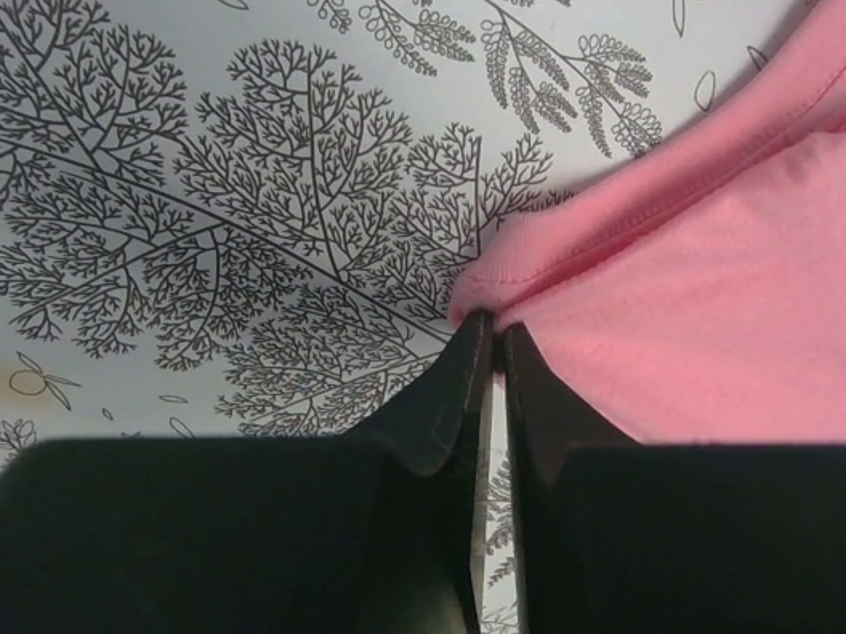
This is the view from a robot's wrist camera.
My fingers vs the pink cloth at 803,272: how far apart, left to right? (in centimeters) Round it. right 8 centimeters
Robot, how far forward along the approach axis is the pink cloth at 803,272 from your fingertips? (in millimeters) about 22 millimeters
